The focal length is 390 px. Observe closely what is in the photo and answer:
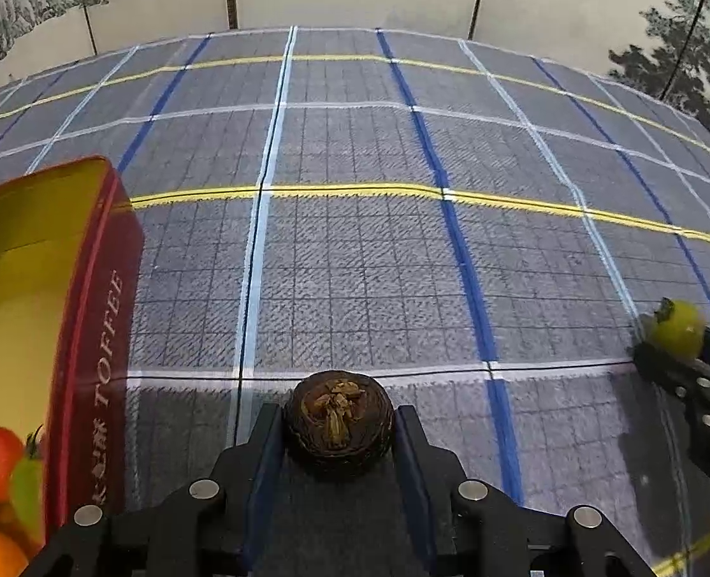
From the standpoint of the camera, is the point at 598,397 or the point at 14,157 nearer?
the point at 598,397

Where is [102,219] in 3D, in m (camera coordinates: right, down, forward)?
(-0.104, -0.030, 0.136)

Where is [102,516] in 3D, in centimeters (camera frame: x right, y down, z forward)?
(-5.2, 4.6, 5.8)

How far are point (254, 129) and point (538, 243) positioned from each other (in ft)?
0.660

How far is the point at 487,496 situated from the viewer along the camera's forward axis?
7.2 cm

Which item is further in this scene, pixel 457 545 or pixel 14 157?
pixel 14 157

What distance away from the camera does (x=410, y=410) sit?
0.111 metres

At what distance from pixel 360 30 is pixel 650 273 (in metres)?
0.413

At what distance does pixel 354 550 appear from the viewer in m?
0.113

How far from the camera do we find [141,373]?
14.5 cm

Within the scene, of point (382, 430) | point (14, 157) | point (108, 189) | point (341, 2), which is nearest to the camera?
point (382, 430)

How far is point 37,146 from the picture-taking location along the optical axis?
0.249m

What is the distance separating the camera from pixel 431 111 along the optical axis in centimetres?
28.7

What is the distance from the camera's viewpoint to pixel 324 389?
11.0 cm

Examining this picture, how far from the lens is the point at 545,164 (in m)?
0.261

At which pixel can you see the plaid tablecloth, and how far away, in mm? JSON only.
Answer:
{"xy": [367, 263], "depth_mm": 188}

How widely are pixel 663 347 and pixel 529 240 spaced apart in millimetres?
98

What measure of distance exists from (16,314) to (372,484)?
19.9 centimetres

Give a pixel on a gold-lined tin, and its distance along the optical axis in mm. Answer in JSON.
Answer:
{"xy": [104, 341], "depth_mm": 127}
